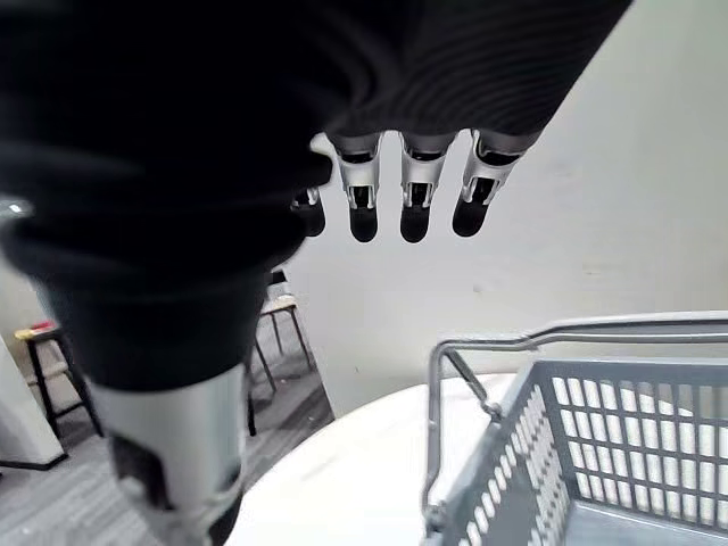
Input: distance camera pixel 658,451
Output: It's roughly 322 millimeters from the lens.
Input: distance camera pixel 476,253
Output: It's roughly 663 millimeters from the lens.
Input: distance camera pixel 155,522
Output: It's roughly 81 millimeters from the lens.
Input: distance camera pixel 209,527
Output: It's roughly 88 millimeters from the lens.
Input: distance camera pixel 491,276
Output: It's roughly 672 millimeters from the lens.
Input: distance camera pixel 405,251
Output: It's roughly 707 millimeters from the lens.
